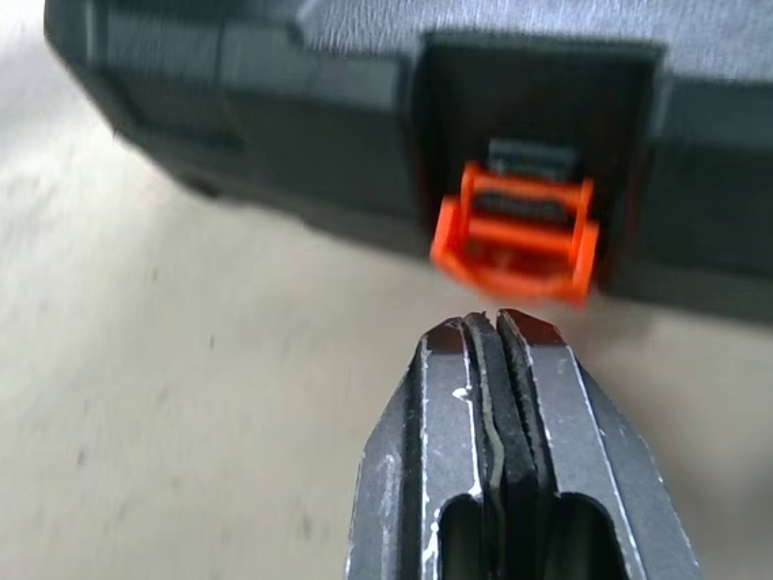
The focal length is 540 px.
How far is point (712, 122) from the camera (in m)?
0.071
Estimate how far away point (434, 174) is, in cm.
10.1
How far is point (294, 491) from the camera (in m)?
0.112
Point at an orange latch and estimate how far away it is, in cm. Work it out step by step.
Location: (516, 231)
Edge pixels: (438, 222), (595, 245)
Span in pixels = sqrt((595 - 438)**2 + (245 - 222)**2) = 159 px
Actual span ~ 2.7 cm
Distance from the camera = focal length * actual span / span in pixels = 540 * 2.7 / 159 = 9.2 cm
